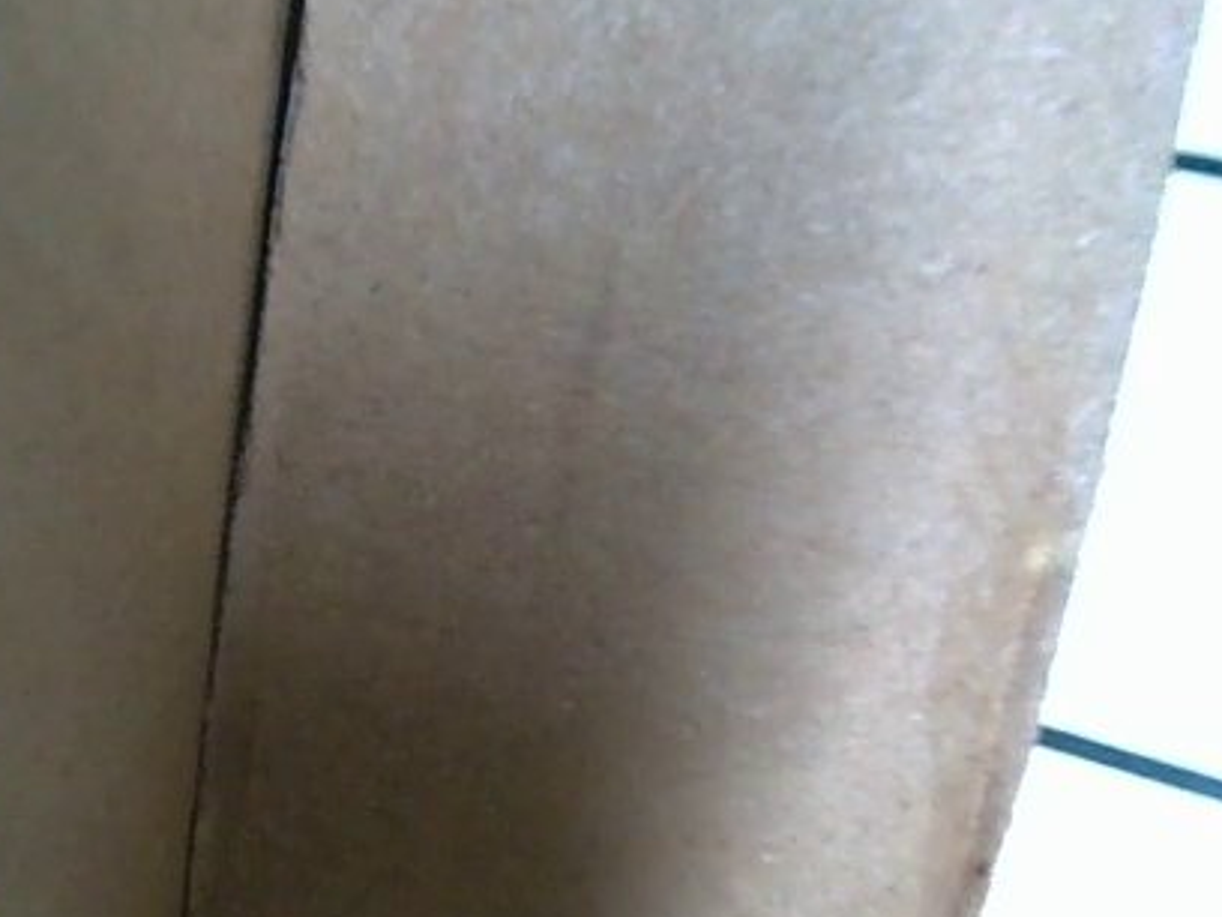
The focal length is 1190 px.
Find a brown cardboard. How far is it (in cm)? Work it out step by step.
Position in the image: (714, 217)
Endpoints: (238, 535), (1046, 640)
Apparent size = sqrt((1046 - 238)^2 + (640 - 535)^2) = 815 px
Actual size: about 3.5 cm
Depth = focal length * actual size / apparent size = 1190 * 3.5 / 815 = 5.1 cm
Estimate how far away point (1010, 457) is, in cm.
4.9
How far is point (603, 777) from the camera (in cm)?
5.3
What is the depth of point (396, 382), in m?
0.051
